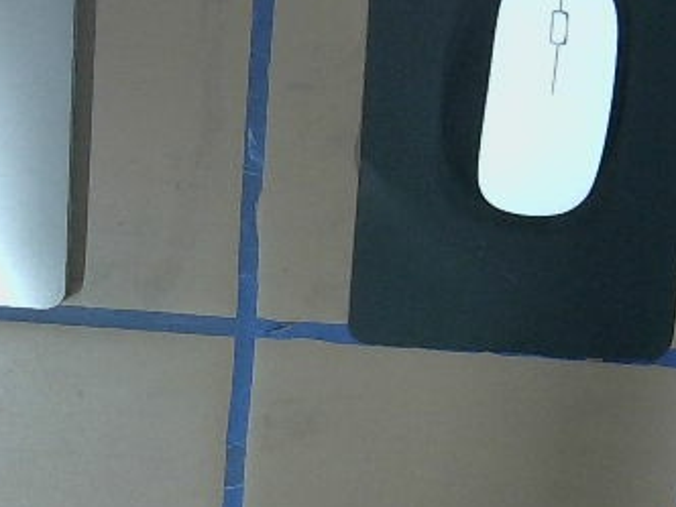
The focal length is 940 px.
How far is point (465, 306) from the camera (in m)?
0.47
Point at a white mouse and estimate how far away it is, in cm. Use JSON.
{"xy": [544, 125], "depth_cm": 44.1}
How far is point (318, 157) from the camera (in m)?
0.46
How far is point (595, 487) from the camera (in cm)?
49.4
